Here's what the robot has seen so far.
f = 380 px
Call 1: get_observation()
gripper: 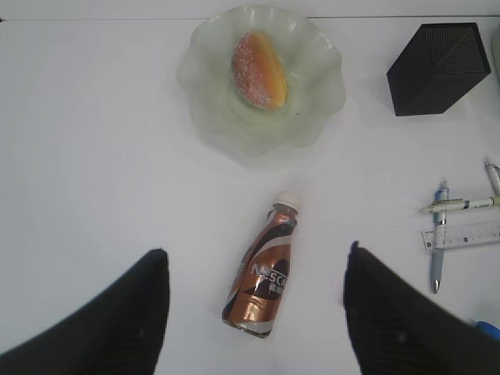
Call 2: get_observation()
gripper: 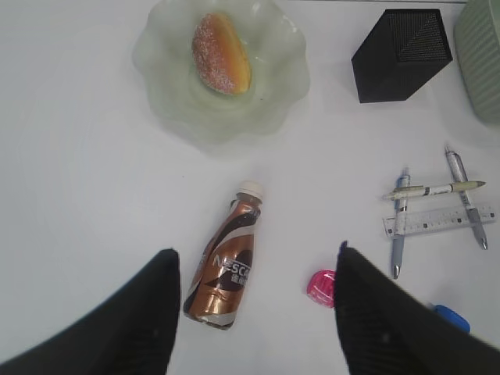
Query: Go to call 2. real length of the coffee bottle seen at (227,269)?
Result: 15.7 cm.
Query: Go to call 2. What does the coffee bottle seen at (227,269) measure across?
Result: 5.4 cm.
